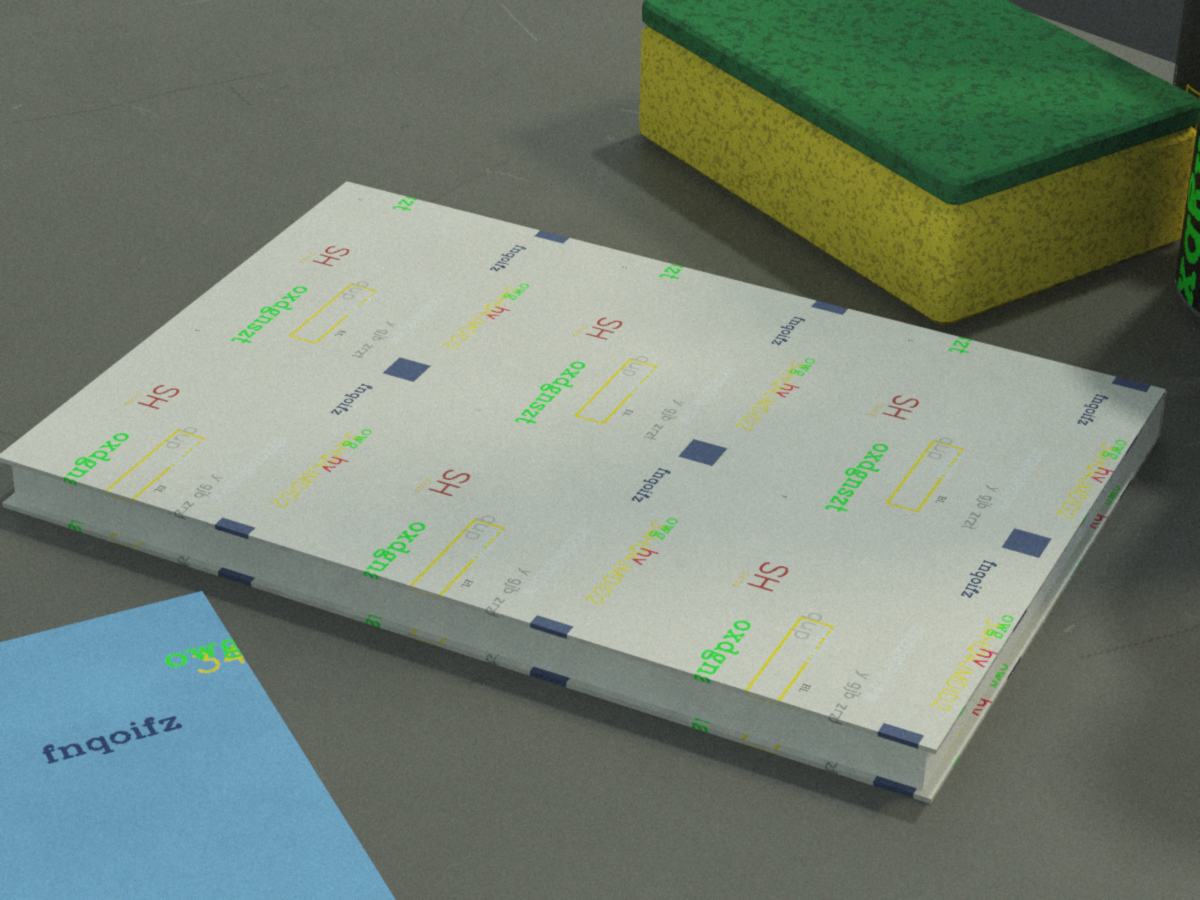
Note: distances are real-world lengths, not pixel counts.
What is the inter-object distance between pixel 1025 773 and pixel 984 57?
0.208m

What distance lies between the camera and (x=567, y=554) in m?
0.496

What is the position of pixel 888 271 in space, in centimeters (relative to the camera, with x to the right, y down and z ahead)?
(6.1, -3.8, 59.5)

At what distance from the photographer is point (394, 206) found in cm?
60.6

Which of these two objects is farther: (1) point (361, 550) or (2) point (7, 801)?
(1) point (361, 550)

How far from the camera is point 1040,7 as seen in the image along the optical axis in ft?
9.357

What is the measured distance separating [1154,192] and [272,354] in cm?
19.5

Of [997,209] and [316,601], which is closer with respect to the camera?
[316,601]

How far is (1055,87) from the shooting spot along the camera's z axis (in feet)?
1.990

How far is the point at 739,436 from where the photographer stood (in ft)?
1.739

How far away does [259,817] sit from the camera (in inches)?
16.55

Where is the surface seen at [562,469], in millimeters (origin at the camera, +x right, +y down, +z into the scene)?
(-7, 4, 519)

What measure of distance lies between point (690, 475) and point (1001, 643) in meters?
0.072

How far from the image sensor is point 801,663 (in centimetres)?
47.1

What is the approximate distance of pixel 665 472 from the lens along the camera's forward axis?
0.519 metres

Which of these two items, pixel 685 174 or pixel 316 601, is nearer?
pixel 316 601

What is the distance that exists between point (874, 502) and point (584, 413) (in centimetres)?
6.0

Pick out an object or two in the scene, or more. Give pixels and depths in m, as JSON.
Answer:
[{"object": "book", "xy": [610, 476], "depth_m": 0.518}]
